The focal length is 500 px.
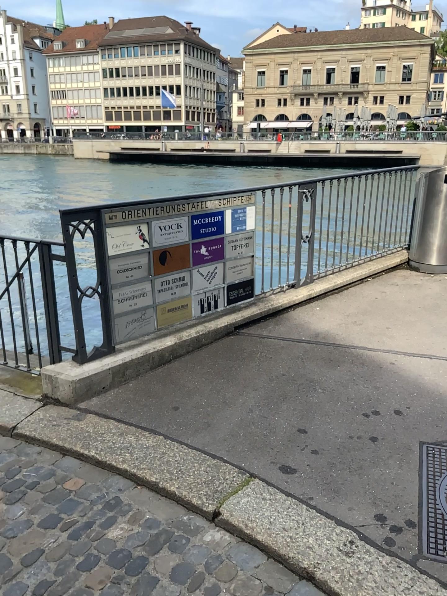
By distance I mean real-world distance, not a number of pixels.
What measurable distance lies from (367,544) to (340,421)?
0.88m

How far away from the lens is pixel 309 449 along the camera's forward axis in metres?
2.59

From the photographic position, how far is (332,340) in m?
3.83

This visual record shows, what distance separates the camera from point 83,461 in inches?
104

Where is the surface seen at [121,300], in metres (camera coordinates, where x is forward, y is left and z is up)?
(3.36, 0.68, -0.06)

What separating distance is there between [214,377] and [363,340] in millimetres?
1245

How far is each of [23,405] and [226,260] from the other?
1801 millimetres

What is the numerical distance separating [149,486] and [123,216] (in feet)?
5.46

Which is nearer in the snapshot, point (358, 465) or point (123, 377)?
point (358, 465)

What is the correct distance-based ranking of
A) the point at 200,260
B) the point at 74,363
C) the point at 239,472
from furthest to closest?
the point at 200,260, the point at 74,363, the point at 239,472

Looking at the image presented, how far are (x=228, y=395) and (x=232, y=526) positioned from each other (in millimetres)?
1034

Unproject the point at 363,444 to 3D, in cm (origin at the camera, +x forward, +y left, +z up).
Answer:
(260, -74, -80)

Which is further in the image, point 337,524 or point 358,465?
point 358,465

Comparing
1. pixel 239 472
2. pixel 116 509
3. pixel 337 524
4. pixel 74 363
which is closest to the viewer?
pixel 337 524

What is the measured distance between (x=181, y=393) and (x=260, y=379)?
533 mm

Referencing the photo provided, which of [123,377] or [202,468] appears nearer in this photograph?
[202,468]

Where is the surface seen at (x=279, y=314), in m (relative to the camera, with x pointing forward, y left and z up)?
(4.38, -0.50, -0.20)

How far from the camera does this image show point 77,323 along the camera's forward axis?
10.3 ft

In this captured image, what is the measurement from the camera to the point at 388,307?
445 centimetres

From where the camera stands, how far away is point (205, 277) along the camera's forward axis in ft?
12.6

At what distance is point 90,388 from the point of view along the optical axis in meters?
3.23

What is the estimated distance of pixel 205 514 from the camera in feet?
7.31

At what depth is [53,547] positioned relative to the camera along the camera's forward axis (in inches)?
80.9
